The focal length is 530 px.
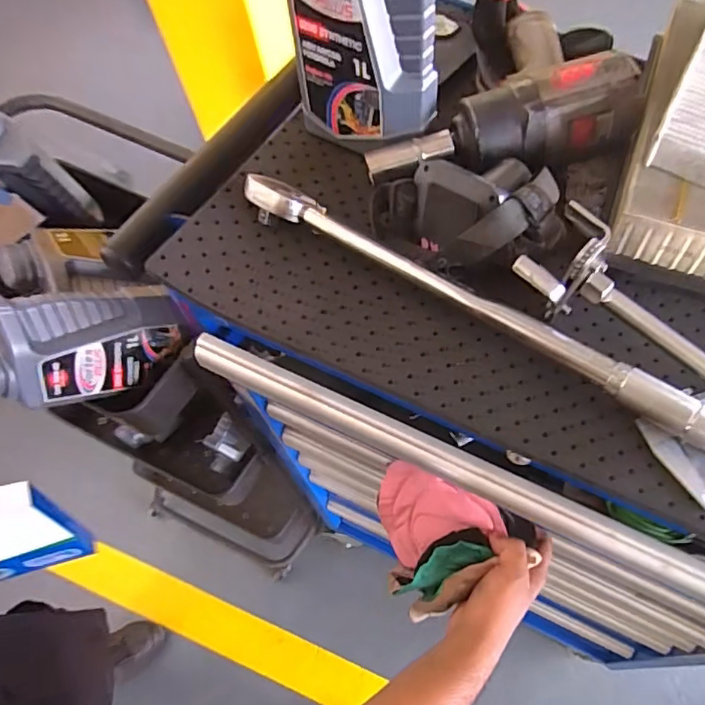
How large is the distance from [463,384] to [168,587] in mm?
1117

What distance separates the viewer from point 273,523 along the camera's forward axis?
1.161m

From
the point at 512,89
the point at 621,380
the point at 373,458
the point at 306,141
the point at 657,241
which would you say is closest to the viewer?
the point at 621,380

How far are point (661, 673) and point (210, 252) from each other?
1.200 m

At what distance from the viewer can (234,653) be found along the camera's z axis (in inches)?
45.08

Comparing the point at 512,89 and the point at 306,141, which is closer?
the point at 512,89

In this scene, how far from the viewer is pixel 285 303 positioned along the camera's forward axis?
0.457m

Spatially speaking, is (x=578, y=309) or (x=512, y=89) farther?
(x=512, y=89)

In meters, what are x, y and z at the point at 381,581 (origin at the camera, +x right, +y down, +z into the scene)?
(0.068, 0.542, 1.183)

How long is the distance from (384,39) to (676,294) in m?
0.303

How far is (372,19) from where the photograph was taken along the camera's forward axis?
449 millimetres

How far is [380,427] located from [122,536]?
1110 millimetres

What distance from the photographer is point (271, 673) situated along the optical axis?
1107 millimetres

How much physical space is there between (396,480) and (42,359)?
1.259 ft

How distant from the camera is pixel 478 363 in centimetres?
40.6

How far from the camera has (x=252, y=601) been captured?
1218mm

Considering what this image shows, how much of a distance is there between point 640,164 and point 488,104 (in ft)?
0.451

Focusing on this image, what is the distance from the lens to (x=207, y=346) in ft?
1.663

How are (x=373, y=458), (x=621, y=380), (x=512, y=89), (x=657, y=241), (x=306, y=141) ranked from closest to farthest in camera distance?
(x=621, y=380) < (x=657, y=241) < (x=512, y=89) < (x=306, y=141) < (x=373, y=458)

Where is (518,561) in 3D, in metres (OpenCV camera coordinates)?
(0.143, 0.180, 0.415)

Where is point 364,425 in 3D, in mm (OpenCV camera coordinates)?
(13, 64, 448)

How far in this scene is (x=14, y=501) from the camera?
63.3 cm

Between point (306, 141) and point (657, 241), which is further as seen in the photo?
point (306, 141)
